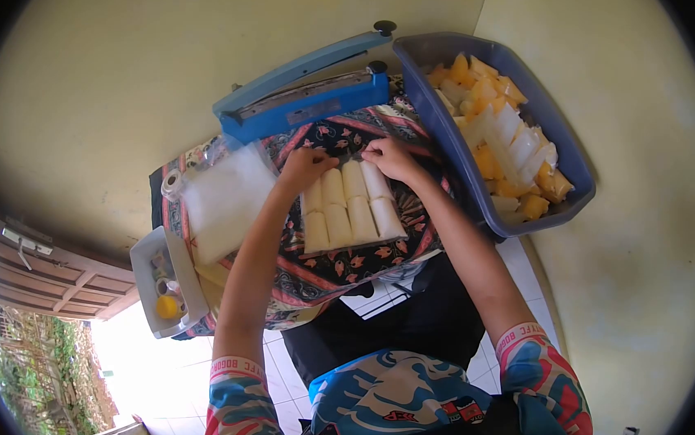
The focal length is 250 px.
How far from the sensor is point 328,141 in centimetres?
53.9

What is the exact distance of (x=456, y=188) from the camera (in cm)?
49.7

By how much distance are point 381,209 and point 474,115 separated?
12.64 inches

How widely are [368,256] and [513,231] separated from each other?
261mm

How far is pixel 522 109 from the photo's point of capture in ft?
1.670

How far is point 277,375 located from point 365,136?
110.5 centimetres

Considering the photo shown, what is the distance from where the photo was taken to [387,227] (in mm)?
450

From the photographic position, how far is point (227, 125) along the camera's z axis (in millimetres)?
475

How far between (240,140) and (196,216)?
198 mm

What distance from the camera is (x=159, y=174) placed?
0.547 metres

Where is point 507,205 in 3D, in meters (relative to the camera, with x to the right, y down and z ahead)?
(0.315, -0.024, 0.422)

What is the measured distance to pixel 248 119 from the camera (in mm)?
487

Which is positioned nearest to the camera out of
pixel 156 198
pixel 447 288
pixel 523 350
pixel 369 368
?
pixel 523 350

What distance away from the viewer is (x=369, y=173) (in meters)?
0.483

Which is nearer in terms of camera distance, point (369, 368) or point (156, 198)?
point (369, 368)

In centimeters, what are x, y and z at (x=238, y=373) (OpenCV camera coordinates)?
(-13.3, 19.0, 24.2)

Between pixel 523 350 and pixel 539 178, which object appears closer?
pixel 523 350

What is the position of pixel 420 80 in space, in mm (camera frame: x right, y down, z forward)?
(141, -261, 415)

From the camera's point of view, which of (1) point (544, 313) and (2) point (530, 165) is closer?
(2) point (530, 165)

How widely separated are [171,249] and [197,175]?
19.9 cm

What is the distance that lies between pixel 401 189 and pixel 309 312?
0.341 metres

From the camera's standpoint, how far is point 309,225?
1.513 feet

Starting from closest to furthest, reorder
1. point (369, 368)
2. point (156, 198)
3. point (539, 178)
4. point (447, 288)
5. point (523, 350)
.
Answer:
1. point (523, 350)
2. point (369, 368)
3. point (539, 178)
4. point (156, 198)
5. point (447, 288)
